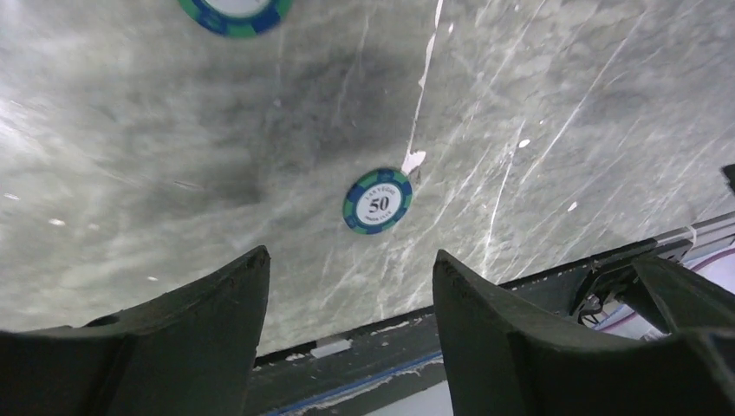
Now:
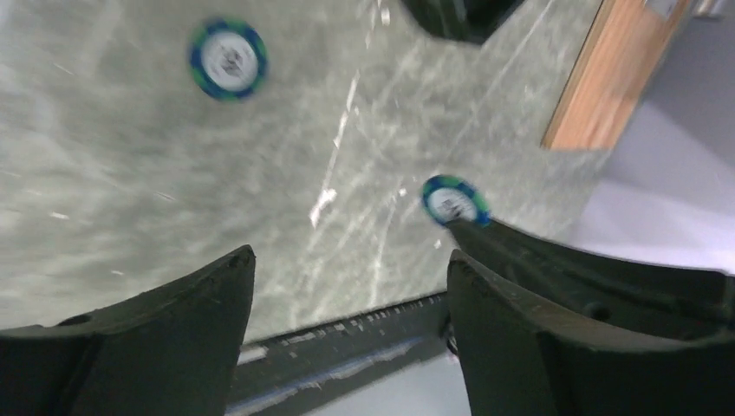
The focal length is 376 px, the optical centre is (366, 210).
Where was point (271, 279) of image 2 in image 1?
[348, 268]
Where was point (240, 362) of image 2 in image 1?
[319, 356]
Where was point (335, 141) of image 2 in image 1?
[420, 79]
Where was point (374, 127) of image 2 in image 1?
[482, 53]
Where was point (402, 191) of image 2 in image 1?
[524, 143]
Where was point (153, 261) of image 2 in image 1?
[193, 262]
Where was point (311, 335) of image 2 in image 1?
[405, 323]
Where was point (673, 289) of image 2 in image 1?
moved
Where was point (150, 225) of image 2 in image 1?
[177, 222]
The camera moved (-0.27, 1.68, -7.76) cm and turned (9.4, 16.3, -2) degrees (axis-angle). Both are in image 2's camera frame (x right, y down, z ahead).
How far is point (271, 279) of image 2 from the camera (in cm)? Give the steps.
Same point in image 1: (348, 268)
Lens distortion: small
With the camera's turn undone = (348, 268) rotated by (-9.4, -16.3, 2) degrees = (229, 337)
Disparity in y = 337 - 279 = 58 px
Pixels from centre = 337 - 210 = 127 px
Depth = (focal length · move down - pixels from centre · move ahead) / disparity = (376 · 1.68 - 127 · (-7.76)) / 58 = (631.68 - (-985.52)) / 58 = 1617.2 / 58 = 27.9 cm
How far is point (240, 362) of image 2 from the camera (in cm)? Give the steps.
Same point in image 1: (319, 356)
Lens distortion: small
With the camera's turn undone = (319, 356) rotated by (-9.4, -16.3, 2) degrees = (186, 446)
Disparity in y = 446 - 362 = 84 px
Pixels from centre = 446 - 210 = 236 px
Depth = (focal length · move down - pixels from centre · move ahead) / disparity = (376 · 1.68 - 236 · (-7.76)) / 84 = (631.68 - (-1831.36)) / 84 = 2463.04 / 84 = 29.3 cm
